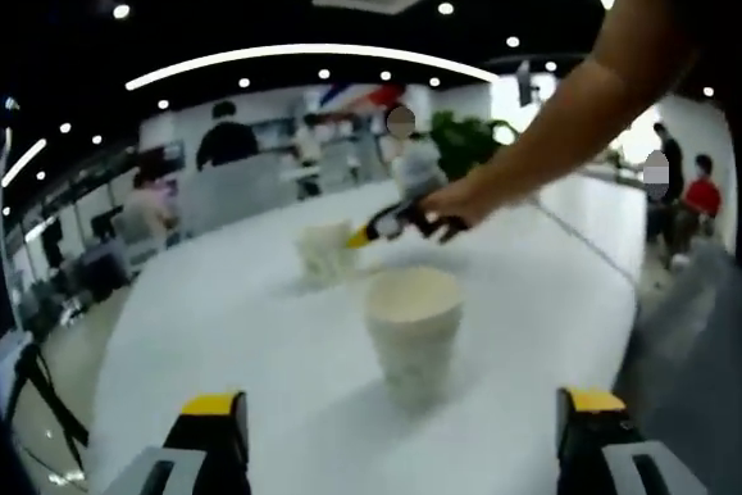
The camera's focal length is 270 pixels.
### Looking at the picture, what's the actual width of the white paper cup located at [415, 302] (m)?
It's about 0.058 meters across.

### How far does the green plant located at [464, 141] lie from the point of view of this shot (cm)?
70.3 centimeters from the camera.

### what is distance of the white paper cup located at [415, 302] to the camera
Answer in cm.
Its depth is about 18.4 centimeters.

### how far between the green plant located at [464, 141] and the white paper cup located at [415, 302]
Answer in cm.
Somewhere around 68.5 centimeters.

